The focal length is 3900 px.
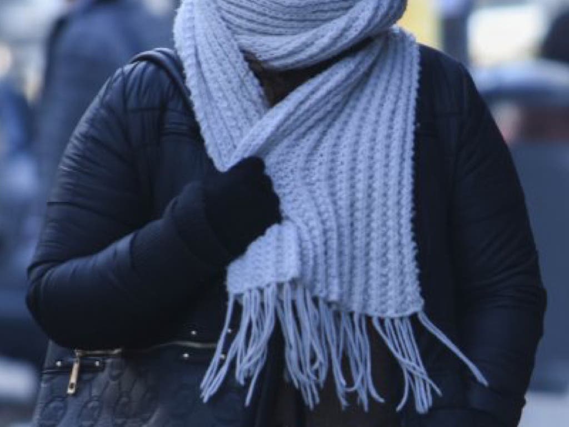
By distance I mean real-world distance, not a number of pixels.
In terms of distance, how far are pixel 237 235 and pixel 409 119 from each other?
41 centimetres

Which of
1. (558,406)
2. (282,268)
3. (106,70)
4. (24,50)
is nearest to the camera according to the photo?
(282,268)

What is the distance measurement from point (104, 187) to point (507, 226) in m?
0.64

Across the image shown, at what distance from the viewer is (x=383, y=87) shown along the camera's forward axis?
6.09 meters

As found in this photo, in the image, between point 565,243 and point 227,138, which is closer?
point 227,138

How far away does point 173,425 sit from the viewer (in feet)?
19.1

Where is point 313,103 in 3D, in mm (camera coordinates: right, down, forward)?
(45, -168, 5961)

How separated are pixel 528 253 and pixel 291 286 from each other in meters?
0.51

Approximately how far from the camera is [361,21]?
6004 millimetres

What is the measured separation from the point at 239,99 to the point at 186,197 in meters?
0.24

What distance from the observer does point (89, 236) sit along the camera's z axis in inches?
234

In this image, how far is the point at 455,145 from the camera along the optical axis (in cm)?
607

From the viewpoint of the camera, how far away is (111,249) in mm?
5887

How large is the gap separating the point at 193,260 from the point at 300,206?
0.20m

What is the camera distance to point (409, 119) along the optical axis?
19.8 feet

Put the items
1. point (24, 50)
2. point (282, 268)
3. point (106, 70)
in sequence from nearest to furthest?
point (282, 268)
point (106, 70)
point (24, 50)

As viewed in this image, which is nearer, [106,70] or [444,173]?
[444,173]

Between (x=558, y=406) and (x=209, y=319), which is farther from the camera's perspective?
(x=558, y=406)

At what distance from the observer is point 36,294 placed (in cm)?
600

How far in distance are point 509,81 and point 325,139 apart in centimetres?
978

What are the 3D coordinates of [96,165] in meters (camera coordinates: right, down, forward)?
(-0.29, -0.07, 5.95)

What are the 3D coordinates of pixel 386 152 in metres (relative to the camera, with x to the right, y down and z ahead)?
(0.16, -0.09, 5.99)

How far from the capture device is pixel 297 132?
19.5 feet
